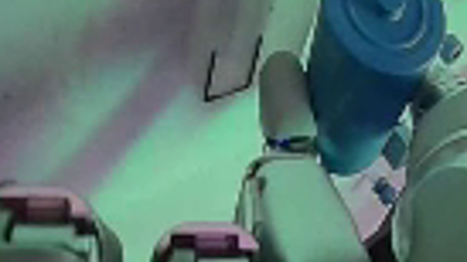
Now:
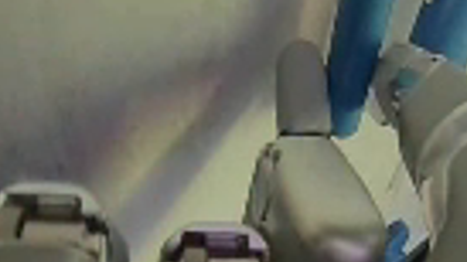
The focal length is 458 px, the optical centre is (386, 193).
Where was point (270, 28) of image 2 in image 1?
[161, 6]
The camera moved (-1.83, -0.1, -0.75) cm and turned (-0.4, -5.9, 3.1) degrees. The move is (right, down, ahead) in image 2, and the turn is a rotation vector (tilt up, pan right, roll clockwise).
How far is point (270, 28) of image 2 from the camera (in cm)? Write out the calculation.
In image 1: (161, 6)
Lens distortion: too large to triangulate
Estimated depth ≈ 12.4 cm
